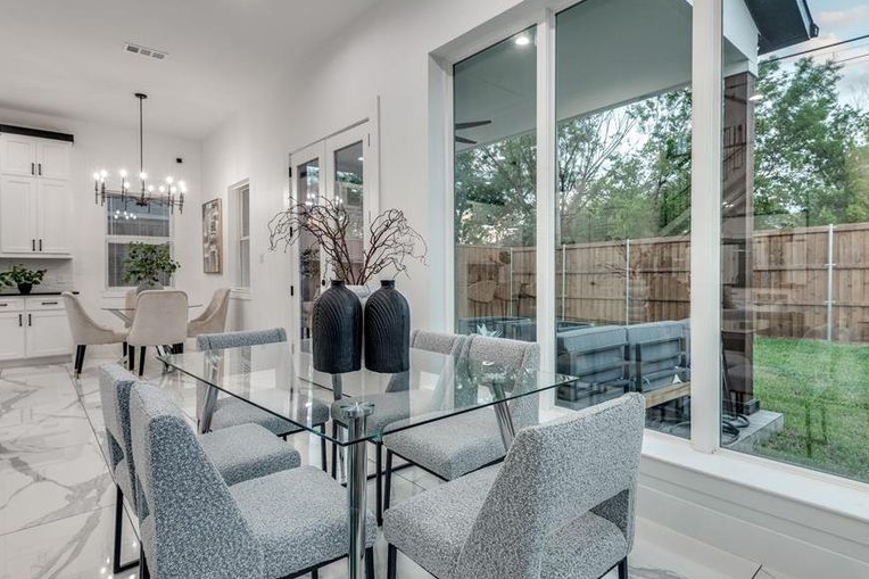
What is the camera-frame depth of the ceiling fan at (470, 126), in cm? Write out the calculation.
Edges: (454, 127), (491, 123)
Real size parallel to the image plane ≈ 25.2 cm
Size in pixels = √((491 - 454)² + (127 - 123)²) = 37 px
Focal length ≈ 490 px
Depth = focal length × real size / size in pixels = 490 × 25.2 / 37 = 333.7 cm
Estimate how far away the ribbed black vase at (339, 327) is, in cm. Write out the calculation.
Edges: (336, 279), (336, 374)
Real size parallel to the image plane ≈ 36.5 cm
Size in pixels = 374 - 279 = 95 px
Depth = focal length × real size / size in pixels = 490 × 36.5 / 95 = 188.3 cm
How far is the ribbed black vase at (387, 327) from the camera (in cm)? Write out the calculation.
Edges: (387, 279), (387, 374)
Real size parallel to the image plane ≈ 37.1 cm
Size in pixels = 374 - 279 = 95 px
Depth = focal length × real size / size in pixels = 490 × 37.1 / 95 = 191.4 cm
